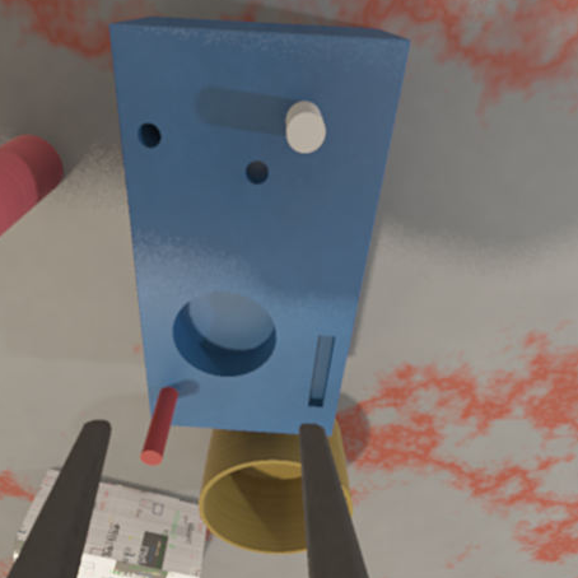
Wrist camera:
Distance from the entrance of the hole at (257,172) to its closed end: 0.7 cm
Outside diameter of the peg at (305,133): 1.1 cm
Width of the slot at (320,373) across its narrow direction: 0.7 cm
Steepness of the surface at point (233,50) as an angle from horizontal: 0°
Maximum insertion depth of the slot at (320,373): 0.5 cm
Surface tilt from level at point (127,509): 90°
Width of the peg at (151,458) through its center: 0.9 cm
